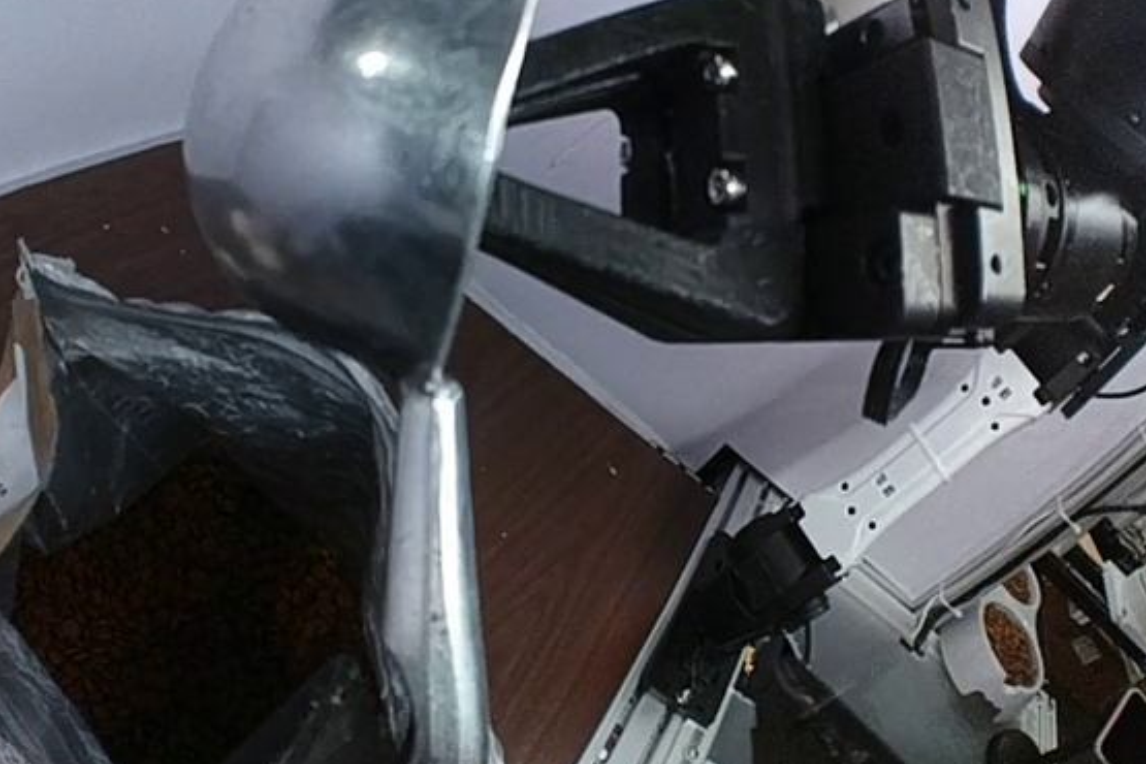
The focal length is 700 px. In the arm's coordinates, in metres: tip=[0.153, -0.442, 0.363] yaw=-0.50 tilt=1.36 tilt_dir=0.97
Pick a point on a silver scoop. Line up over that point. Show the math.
Silver scoop: pixel (356, 83)
Going straight down, the gripper lands: below the image
Error right in the image: about -0.054 m
Error up in the image: about 0.023 m
Image right, in the arm's axes = (cos(yaw), sin(yaw)) = (cos(-0.50), sin(-0.50)) = (0.878, -0.479)
Image up, in the arm's axes = (-sin(yaw), cos(yaw)) = (0.479, 0.878)
Move = error right * image right + error up * image up = -0.054 * (0.878, -0.479) + 0.023 * (0.479, 0.878) = (-0.036, 0.046) m
Target = tip + move = (0.153, -0.442) + (-0.036, 0.046) = (0.117, -0.396) m
Distance to move = sqrt((-0.036)^2 + 0.046^2) = 0.058 m
Lined up before the move (within 0.02 m)? 0.058 >= 0.02, so no
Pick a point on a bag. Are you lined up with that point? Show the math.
Bag: pixel (314, 469)
Going straight down, the gripper lands: below the image
Error right in the image: about -0.043 m
Error up in the image: about 0.113 m
Image right, in the arm's axes = (cos(yaw), sin(yaw)) = (cos(-0.50), sin(-0.50)) = (0.878, -0.479)
Image up, in the arm's axes = (-sin(yaw), cos(yaw)) = (0.479, 0.878)
Move = error right * image right + error up * image up = -0.043 * (0.878, -0.479) + 0.113 * (0.479, 0.878) = (0.016, 0.120) m
Target = tip + move = (0.153, -0.442) + (0.016, 0.120) = (0.169, -0.322) m
Distance to move = sqrt(0.016^2 + 0.120^2) = 0.121 m
Lined up (within 0.02 m)? 0.121 >= 0.02, so no
